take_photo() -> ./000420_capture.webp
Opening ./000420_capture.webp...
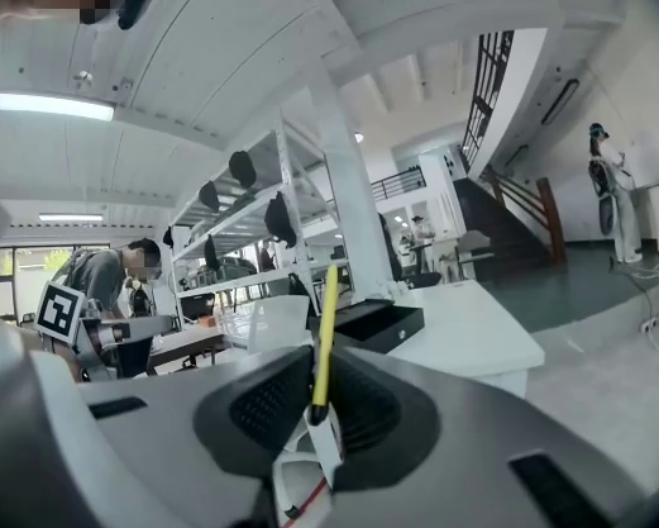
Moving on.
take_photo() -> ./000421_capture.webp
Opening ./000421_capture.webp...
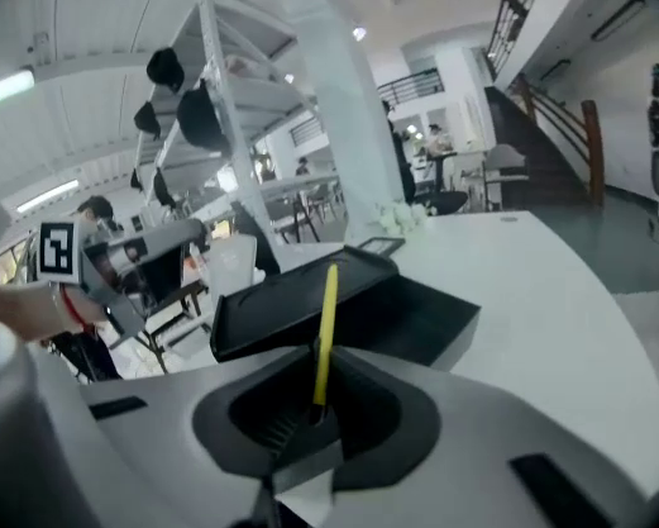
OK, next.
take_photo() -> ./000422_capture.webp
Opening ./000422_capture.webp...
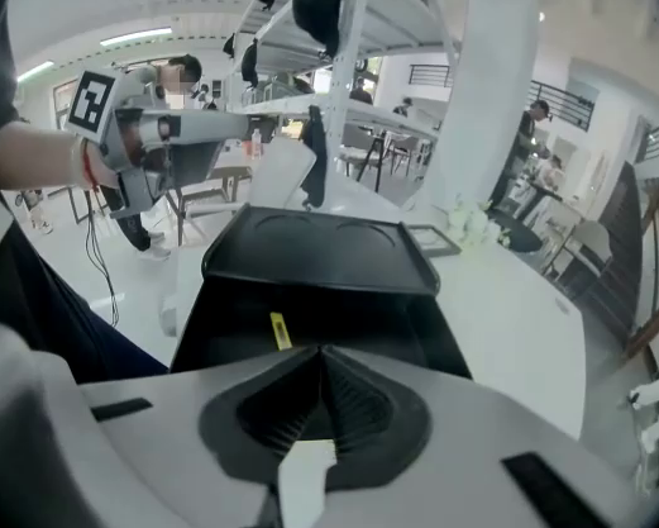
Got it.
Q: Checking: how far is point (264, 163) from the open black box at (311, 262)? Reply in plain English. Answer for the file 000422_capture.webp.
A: The segment joining point (264, 163) and the open black box at (311, 262) has a length of 2.1 ft.
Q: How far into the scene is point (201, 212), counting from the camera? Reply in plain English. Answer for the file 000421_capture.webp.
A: The estimated depth of point (201, 212) from the camera is 2.3 ft.
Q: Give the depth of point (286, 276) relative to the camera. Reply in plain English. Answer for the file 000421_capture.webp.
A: The range from the camera to point (286, 276) is 1.1 ft.
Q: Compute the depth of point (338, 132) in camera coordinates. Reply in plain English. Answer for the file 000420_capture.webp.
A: The range from the camera to point (338, 132) is 4.0 ft.
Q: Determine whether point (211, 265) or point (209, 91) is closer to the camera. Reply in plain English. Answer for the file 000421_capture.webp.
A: Depth-wise, of point (211, 265) and point (209, 91), the nearer is point (209, 91).
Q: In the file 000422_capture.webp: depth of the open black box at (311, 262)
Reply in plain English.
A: The camera is separated from the open black box at (311, 262) by 0.7 ft.
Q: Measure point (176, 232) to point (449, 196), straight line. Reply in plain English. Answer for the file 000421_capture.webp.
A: Measured point to point, point (176, 232) and point (449, 196) are 4.5 ft apart.
